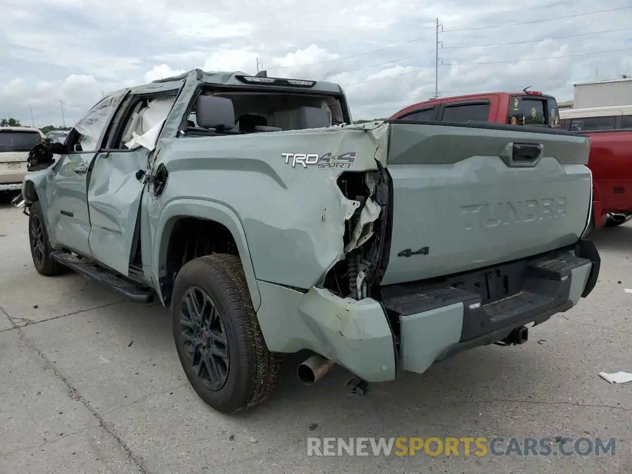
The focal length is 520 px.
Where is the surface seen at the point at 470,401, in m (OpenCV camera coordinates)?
(0.95, 1.01, 3.20)

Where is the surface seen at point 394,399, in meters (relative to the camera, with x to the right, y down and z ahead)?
(0.49, 1.01, 3.23)

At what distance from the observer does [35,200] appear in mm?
5805

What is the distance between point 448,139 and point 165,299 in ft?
7.04

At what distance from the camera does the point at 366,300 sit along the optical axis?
2209 mm

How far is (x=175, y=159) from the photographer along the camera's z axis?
3.17 metres

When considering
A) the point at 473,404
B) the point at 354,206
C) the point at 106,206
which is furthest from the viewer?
the point at 106,206

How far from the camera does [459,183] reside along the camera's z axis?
245cm

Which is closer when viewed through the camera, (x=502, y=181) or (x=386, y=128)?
(x=386, y=128)

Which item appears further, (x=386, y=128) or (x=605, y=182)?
(x=605, y=182)

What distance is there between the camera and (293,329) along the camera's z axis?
8.09ft

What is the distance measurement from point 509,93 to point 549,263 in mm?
4875

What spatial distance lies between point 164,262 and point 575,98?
21.2m

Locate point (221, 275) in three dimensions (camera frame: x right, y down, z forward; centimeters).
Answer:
(-52, 21, 286)

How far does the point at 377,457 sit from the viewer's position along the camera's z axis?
2674 mm

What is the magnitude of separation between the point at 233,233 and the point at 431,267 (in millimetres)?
1001

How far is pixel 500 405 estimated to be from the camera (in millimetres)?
3146

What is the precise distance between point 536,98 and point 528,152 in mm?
5480

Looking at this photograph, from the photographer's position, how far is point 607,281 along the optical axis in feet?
18.6

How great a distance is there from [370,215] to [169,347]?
2.55 m

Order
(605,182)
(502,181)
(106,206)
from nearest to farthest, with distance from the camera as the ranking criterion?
(502,181) < (106,206) < (605,182)

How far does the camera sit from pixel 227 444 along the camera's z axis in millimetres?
2795

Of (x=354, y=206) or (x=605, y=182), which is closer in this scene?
(x=354, y=206)
